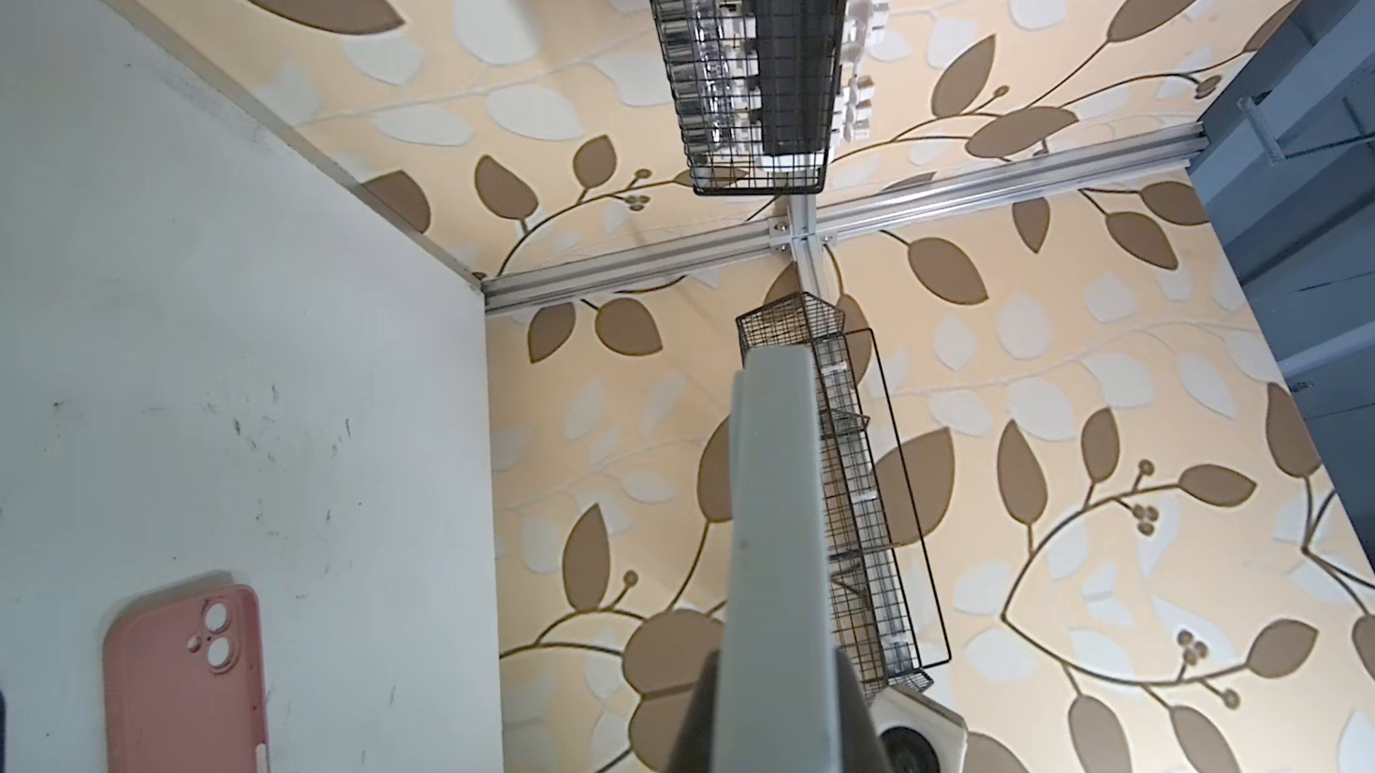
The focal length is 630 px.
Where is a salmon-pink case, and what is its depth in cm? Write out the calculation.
Position in the image: (182, 649)
Edge pixels: (108, 745), (266, 737)
Apparent span = sqrt((266 - 108)^2 + (745 - 737)^2) = 158 px
True span ≈ 8.0 cm
Depth = focal length * true span / apparent span = 630 * 8.0 / 158 = 31.9 cm
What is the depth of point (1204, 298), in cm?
78.6
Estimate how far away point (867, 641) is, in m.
0.64
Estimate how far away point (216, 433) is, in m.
0.38
